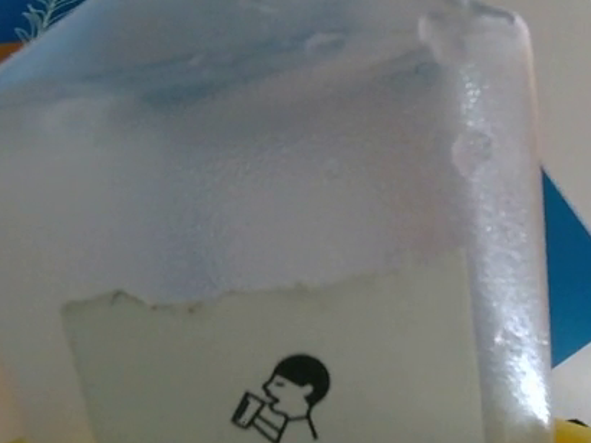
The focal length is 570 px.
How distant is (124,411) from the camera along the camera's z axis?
57 mm

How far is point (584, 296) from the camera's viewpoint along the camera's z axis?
0.69 meters

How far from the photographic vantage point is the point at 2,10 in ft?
1.98

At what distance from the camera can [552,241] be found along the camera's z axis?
70.0cm

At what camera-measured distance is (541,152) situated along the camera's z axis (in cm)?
71.1

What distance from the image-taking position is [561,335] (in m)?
0.69

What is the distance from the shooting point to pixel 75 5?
0.66 meters

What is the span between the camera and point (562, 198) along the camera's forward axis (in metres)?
0.70
